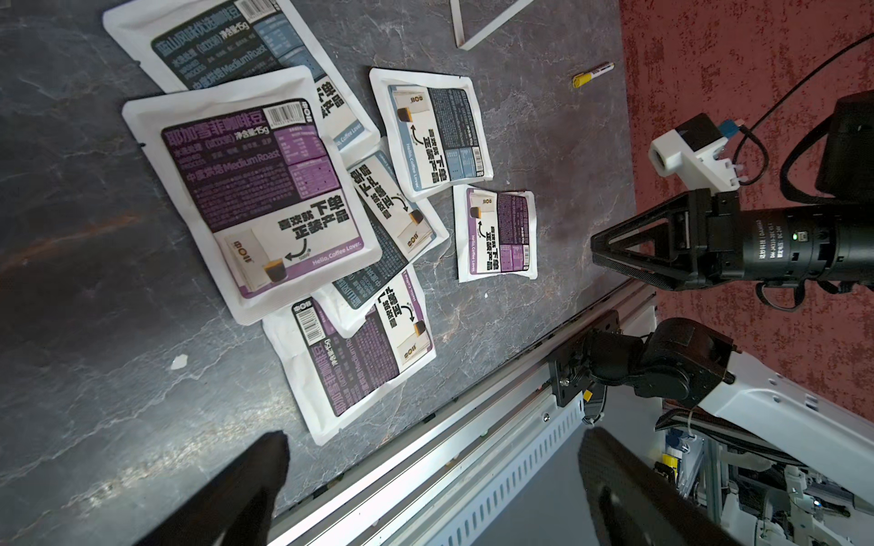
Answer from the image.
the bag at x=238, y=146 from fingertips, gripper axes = 112 mm left / 68 mm up / 126 mm forward
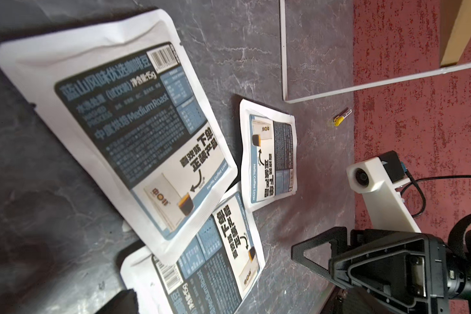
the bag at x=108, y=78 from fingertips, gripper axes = 68 mm left / 79 mm up / 58 mm forward
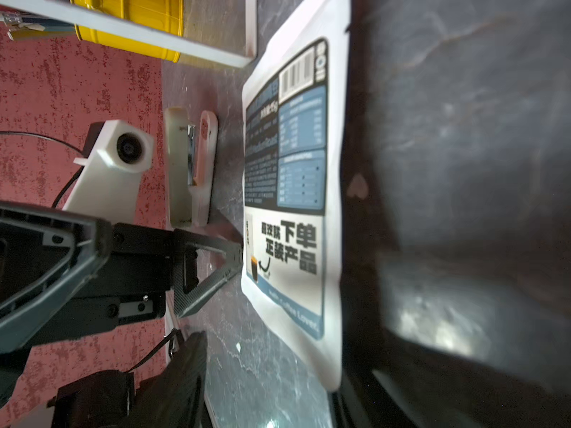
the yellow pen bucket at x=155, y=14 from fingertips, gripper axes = 131 mm left / 156 mm up / 294 mm forward
